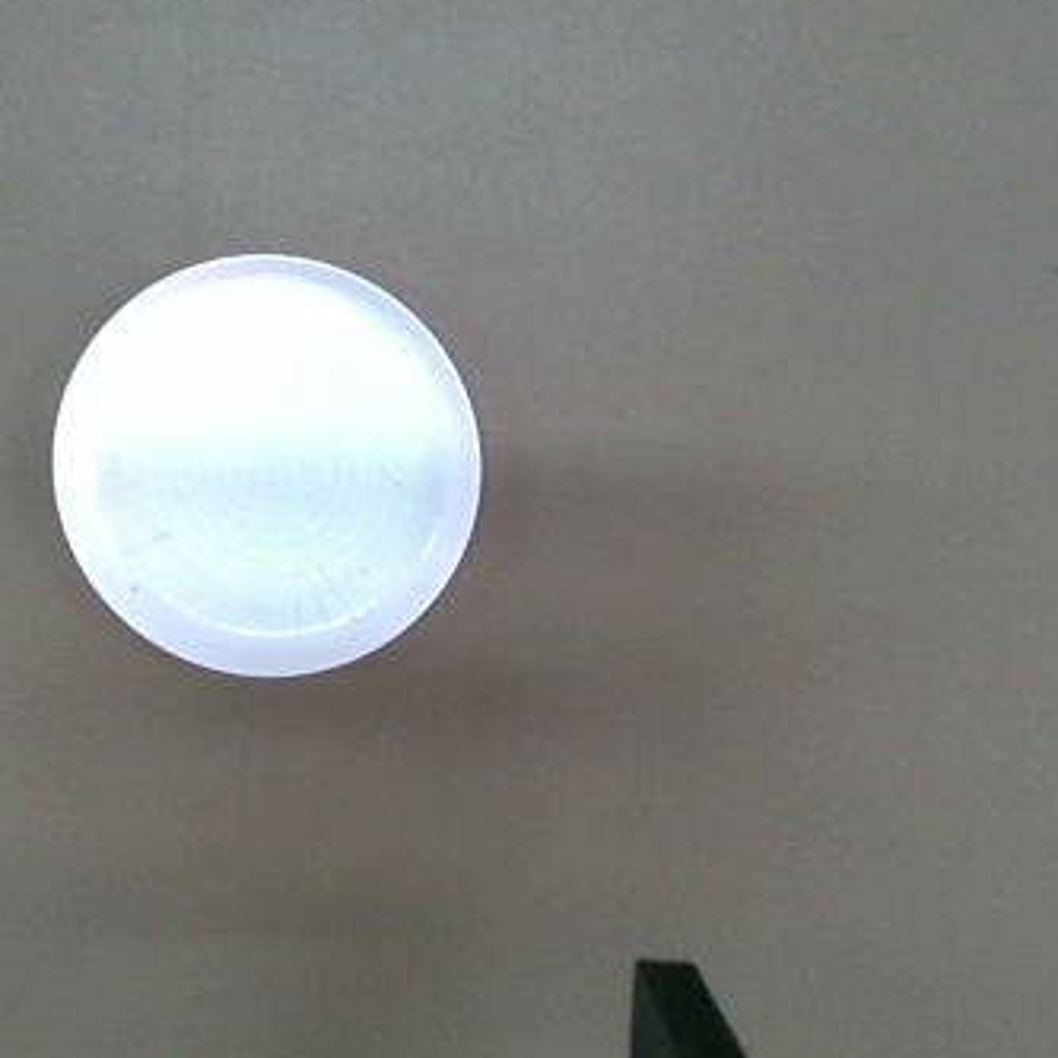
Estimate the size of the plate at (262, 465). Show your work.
Real span ≈ 18.7 cm
Edge pixels: (52, 467), (481, 467)
Apparent span = 481 - 52 = 429 px
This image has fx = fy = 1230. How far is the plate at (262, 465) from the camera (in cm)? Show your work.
Depth = focal length × real span / apparent span = 1230 × 18.7 / 429 = 53.6 cm
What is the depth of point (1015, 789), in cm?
58.0
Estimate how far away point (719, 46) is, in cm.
50.8
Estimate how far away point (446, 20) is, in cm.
50.7
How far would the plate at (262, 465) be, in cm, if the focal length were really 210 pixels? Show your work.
Depth = focal length × real span / apparent span = 210 × 18.7 / 429 = 9.2 cm
